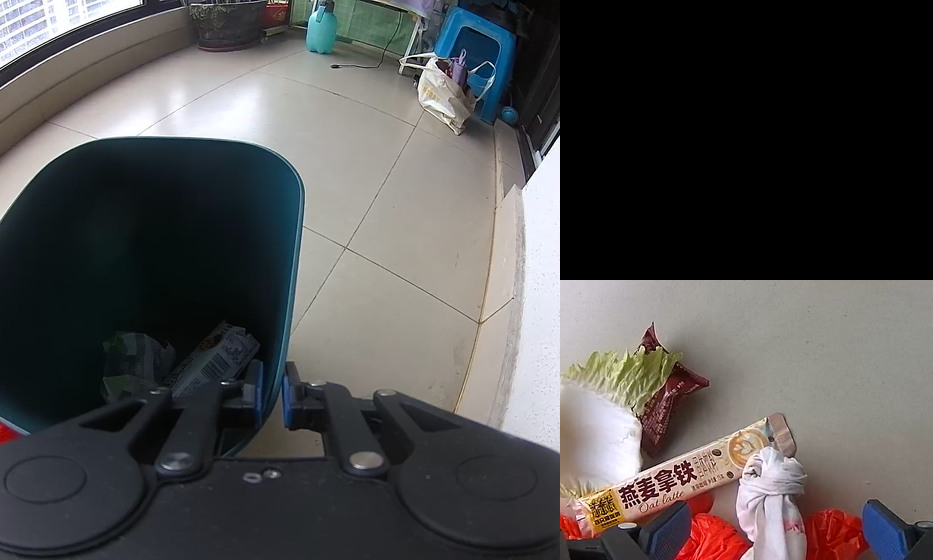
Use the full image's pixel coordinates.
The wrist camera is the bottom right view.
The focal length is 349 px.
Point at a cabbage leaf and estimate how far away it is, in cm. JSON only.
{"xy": [584, 433], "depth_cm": 20.5}
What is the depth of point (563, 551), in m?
0.075
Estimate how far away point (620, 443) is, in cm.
20.9
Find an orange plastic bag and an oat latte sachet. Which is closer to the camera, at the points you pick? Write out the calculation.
Orange plastic bag: pixel (711, 551), depth ≈ 18.0 cm
Oat latte sachet: pixel (687, 480), depth ≈ 20.8 cm
Comparison: 18.0 < 20.8
Answer: orange plastic bag
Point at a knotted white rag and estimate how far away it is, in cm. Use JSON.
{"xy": [774, 518], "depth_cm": 14.5}
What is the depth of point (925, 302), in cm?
23.1
